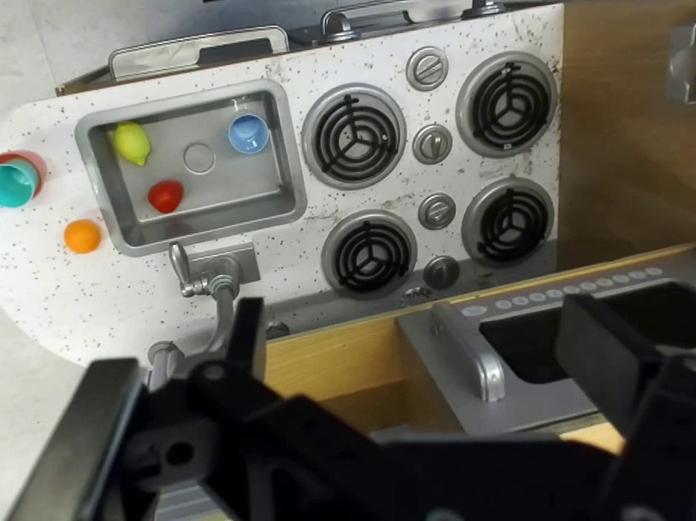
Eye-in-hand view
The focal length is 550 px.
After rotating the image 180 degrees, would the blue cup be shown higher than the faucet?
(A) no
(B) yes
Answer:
A
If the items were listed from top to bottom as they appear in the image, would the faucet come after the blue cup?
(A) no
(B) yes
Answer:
B
